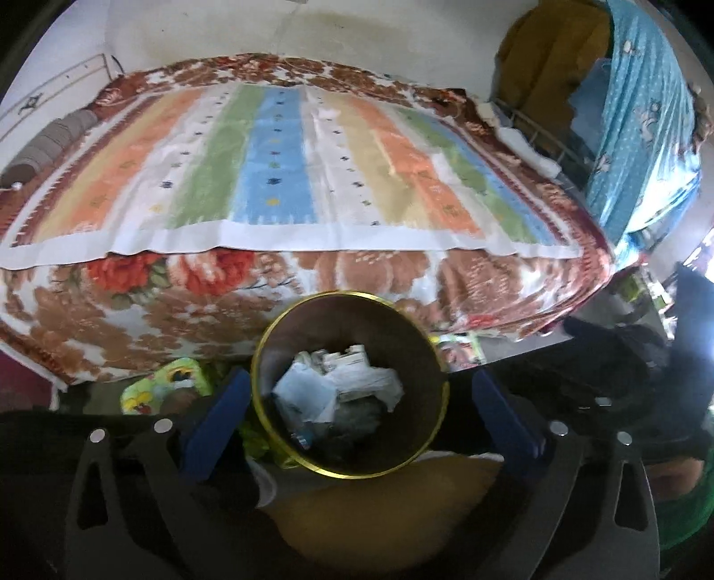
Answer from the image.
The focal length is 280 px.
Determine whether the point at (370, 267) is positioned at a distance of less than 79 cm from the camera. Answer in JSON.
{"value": true}
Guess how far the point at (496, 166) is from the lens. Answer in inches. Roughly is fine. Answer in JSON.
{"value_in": 32}
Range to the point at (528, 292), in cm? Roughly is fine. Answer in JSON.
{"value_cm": 51}
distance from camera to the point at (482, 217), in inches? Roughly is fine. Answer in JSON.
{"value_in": 20}
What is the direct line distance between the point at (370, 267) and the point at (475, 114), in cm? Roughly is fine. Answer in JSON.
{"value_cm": 129}
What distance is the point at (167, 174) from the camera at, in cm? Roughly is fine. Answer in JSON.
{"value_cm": 35}
